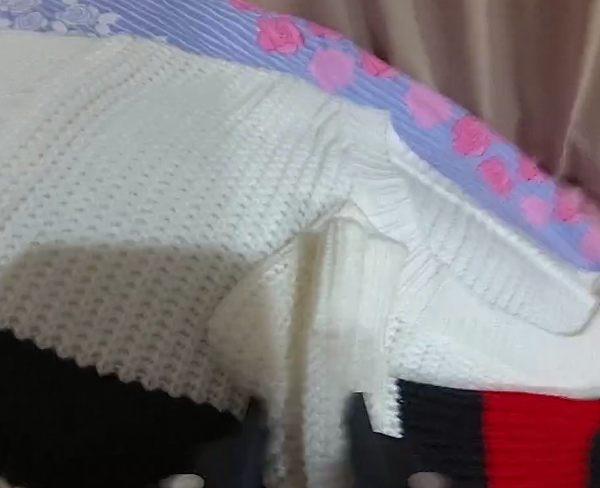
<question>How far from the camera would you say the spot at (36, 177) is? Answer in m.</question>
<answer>The depth is 0.117 m.</answer>
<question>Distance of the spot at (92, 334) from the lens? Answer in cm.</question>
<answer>10.1 cm from the camera.</answer>
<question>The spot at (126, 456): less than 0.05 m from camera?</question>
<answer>no</answer>
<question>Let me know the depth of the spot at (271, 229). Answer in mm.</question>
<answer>I'd estimate 145 mm.</answer>
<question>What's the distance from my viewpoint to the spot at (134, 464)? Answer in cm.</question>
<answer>I'd say 8.8 cm.</answer>
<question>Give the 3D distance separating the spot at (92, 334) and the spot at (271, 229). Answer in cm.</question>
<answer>It comes to 7.2 cm.</answer>
